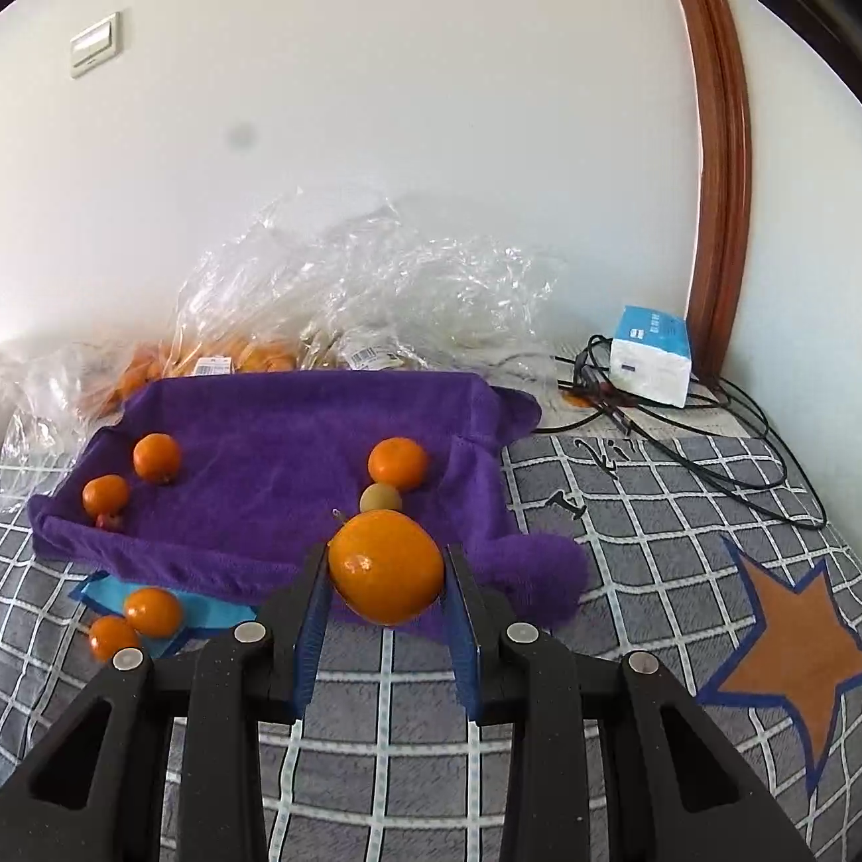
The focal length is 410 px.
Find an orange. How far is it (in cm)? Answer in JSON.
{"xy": [386, 567], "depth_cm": 9.9}
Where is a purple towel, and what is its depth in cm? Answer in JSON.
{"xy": [276, 450], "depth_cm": 32.6}
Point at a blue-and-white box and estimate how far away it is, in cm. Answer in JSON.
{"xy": [648, 351], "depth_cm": 33.1}
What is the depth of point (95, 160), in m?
0.334
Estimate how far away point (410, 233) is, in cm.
40.2
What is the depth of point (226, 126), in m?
0.336
